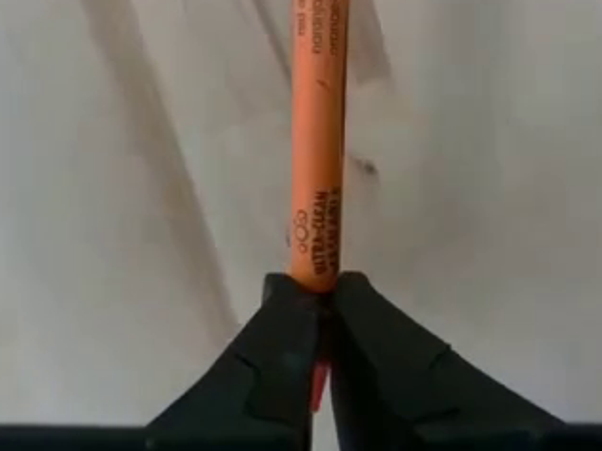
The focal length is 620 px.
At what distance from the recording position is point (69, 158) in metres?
0.113

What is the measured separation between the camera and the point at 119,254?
0.388 feet

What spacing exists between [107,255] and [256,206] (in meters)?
0.031

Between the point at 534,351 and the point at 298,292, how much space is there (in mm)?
55

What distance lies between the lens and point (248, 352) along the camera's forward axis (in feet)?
0.242

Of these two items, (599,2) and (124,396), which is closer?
(599,2)

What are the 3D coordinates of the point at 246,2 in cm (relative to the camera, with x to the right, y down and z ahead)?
(-1.0, -3.9, 10.6)

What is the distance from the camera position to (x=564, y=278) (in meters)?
0.119

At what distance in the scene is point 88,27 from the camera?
10.7 centimetres

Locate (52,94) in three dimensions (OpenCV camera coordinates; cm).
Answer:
(-4.6, -2.4, 11.0)

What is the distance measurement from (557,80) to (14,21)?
97 millimetres

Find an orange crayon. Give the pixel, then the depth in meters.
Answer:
(315, 80), 0.090 meters

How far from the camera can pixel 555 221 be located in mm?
116

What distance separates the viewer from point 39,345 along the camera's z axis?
0.124 meters

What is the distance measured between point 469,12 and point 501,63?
11mm

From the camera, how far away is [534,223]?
0.116 metres
